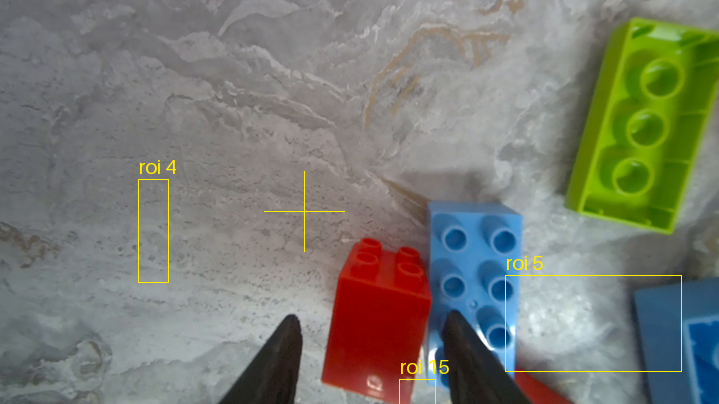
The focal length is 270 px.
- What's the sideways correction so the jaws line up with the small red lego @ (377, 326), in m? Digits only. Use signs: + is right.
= +0.003
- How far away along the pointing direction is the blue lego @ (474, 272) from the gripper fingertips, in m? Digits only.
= 0.010
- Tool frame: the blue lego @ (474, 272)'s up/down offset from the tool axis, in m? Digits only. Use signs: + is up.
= +0.015
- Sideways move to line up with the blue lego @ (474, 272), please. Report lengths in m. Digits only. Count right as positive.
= +0.038
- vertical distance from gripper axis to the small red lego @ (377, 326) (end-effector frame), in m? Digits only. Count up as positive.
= +0.004
